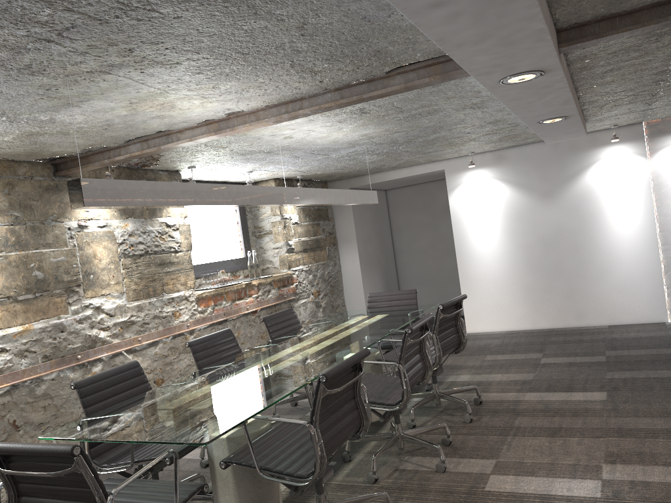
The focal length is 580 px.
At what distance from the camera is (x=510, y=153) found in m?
6.77

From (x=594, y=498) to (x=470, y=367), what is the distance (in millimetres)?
2729

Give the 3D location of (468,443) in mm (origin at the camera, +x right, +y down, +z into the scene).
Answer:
(826, 1191, 3598)

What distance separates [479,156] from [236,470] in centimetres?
514

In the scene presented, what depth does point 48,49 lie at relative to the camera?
1.99 metres

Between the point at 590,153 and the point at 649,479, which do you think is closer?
the point at 649,479

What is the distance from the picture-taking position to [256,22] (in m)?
2.01

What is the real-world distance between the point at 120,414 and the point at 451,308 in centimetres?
241

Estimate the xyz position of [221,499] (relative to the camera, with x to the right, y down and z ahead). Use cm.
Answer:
(-56, 122, 286)

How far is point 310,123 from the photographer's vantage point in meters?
3.84

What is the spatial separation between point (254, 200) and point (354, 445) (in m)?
1.76

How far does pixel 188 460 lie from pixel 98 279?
4.67 feet

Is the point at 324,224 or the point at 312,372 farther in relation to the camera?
the point at 324,224

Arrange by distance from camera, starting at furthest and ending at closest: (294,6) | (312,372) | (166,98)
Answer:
(312,372) → (166,98) → (294,6)

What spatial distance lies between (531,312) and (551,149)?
1897 millimetres

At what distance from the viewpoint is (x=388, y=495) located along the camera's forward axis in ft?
9.11

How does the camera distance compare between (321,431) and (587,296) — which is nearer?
(321,431)

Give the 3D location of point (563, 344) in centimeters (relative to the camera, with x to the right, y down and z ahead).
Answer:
(231, 94, 587)

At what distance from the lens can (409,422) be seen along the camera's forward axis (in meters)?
4.01

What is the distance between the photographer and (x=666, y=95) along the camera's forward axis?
3755mm

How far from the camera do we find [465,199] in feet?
23.1

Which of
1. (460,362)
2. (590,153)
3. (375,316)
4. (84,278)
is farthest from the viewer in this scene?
(590,153)

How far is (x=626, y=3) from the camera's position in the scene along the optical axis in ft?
7.71
